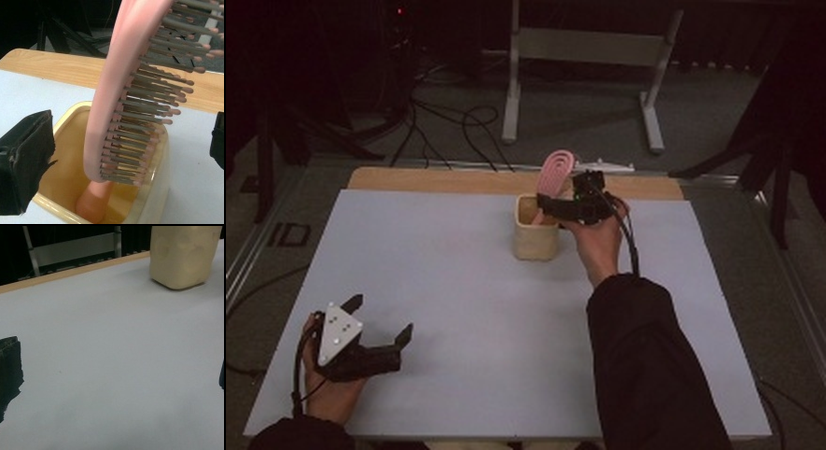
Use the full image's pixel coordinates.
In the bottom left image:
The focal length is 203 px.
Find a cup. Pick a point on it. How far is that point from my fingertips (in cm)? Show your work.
Where the fingertips would meet: pixel (119, 351), depth ≈ 11.4 cm
Cup: pixel (183, 254), depth ≈ 29.6 cm
Ahead = object depth - fingertip depth = 29.6 - 11.4 = 18.2 cm
Right of the fingertips ≈ 11.0 cm
Down from the fingertips ≈ -13.0 cm
Total distance = √(ahead² + right² + down²) = √(18.2² + 11.0² + (-13.0)²) = 24.9 cm
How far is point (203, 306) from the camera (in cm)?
29.5
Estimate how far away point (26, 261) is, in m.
1.607
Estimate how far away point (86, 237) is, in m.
1.706
